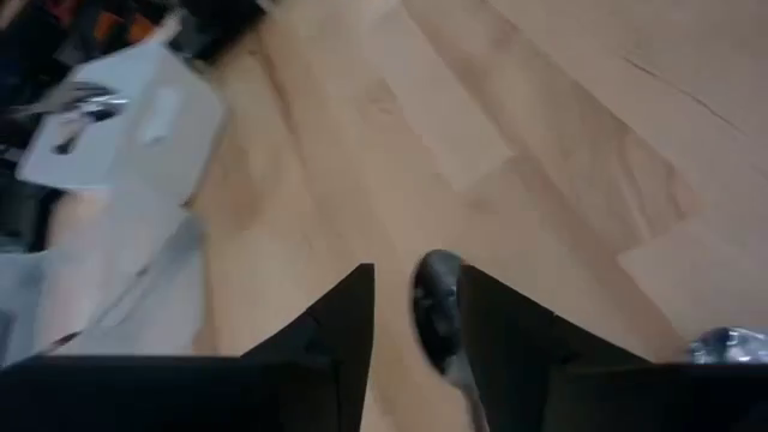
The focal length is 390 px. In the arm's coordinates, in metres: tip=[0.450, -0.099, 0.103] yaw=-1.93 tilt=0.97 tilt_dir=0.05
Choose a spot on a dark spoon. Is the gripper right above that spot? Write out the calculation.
Dark spoon: at (435, 299)
Spot straight below the gripper: (514, 347)
Offset right in the picture ~ -0.030 m
Offset up in the picture ~ 0.022 m
Picture right, in the arm's axes = (cos(yaw), sin(yaw)) = (cos(-1.93), sin(-1.93)) = (-0.352, -0.936)
Picture up, in the arm's axes = (-sin(yaw), cos(yaw)) = (0.936, -0.352)
Move = offset right * picture right + offset up * picture up = -0.030 * (-0.352, -0.936) + 0.022 * (0.936, -0.352) = (0.031, 0.020) m
Target = tip + move = (0.450, -0.099) + (0.031, 0.020) = (0.481, -0.079) m
Length of the move = sqrt(0.031**2 + 0.020**2) = 0.037 m
Lined up (within 0.02 m)? 0.037 >= 0.02, so no
